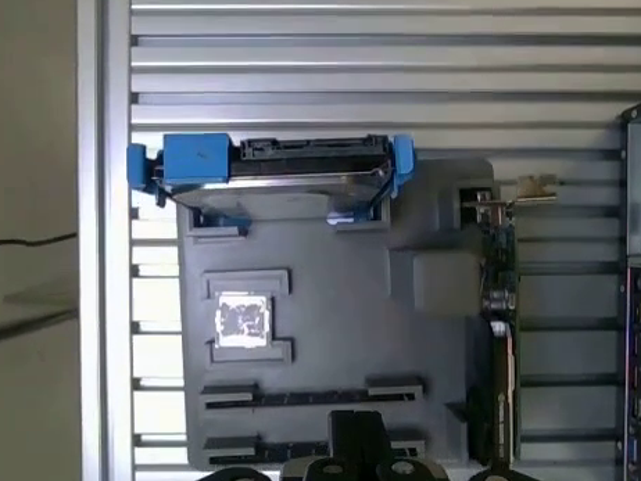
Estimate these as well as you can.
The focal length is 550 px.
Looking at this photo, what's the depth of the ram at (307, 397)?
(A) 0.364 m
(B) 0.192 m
(A)
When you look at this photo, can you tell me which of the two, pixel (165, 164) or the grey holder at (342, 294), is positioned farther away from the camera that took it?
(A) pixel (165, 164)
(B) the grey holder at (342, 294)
(B)
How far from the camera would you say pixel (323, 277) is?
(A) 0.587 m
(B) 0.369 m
(B)
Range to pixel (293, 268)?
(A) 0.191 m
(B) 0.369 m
(B)
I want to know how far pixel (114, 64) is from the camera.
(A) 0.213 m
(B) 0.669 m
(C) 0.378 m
(C)
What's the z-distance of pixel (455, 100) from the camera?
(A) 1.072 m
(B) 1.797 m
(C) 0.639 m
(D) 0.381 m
(D)
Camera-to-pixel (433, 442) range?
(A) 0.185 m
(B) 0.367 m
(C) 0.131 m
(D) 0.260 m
(B)
